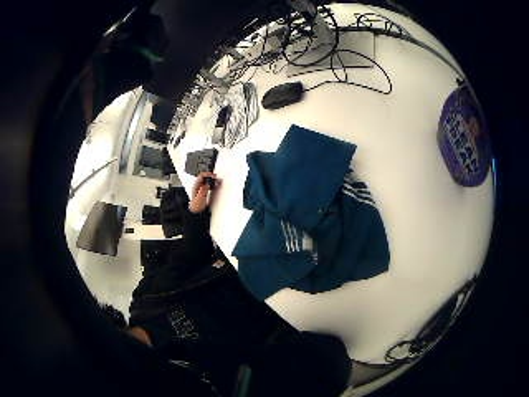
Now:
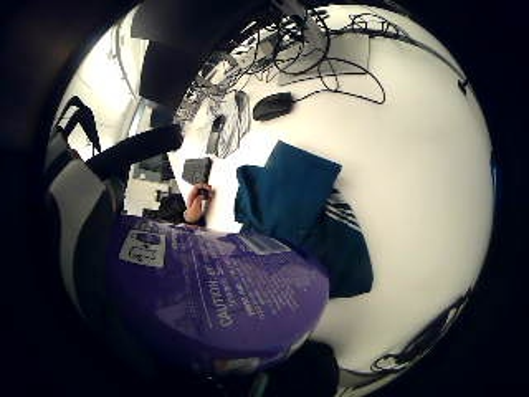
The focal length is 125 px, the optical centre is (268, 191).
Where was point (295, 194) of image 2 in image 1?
[311, 175]
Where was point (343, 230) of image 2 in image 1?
[359, 208]
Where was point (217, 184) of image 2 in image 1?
[223, 174]
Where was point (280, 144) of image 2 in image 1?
[293, 128]
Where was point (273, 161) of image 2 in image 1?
[286, 145]
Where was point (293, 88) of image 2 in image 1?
[302, 79]
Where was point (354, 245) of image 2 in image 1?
[371, 223]
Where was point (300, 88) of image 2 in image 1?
[309, 79]
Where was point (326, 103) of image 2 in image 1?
[336, 92]
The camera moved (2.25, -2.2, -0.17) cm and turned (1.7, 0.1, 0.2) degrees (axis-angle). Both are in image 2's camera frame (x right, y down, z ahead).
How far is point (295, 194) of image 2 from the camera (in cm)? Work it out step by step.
Match in image 1: (311, 175)
Lens distortion: small
With the camera's turn undone = (311, 175) rotated by (-1.7, -0.1, -0.2) degrees = (311, 179)
Parallax in x = 311 − 295 = 16 px
Pixels from centre = 311 − 268 = 43 px
Depth = (focal length × move right − pixels from centre × move ahead) ÷ parallax = (125 × 2.25 − 43 × (-0.17)) ÷ 16 = (281.25 − (-7.31)) ÷ 16 = 288.56 ÷ 16 = 18.0 cm
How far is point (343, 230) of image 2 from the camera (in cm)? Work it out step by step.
Match in image 1: (359, 208)
Lens distortion: too large to triangulate
Depth by eye ≈ 13.2 cm
